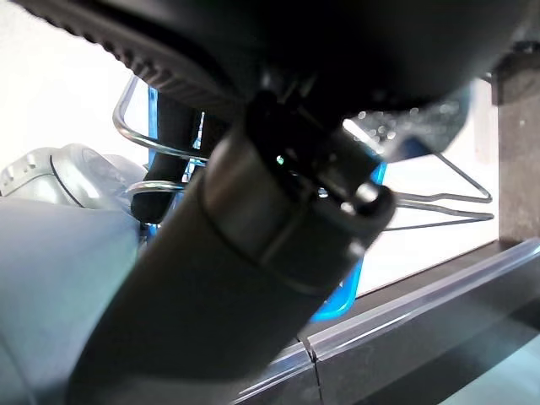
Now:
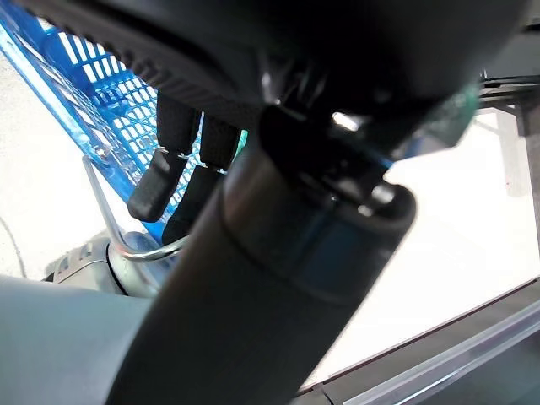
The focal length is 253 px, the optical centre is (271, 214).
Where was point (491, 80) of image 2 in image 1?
hidden
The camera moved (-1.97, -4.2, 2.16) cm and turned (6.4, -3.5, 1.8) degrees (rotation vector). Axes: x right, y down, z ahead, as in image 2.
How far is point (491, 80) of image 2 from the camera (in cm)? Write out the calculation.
Match in image 1: hidden, so can't triangulate
Depth ≈ 52.2 cm
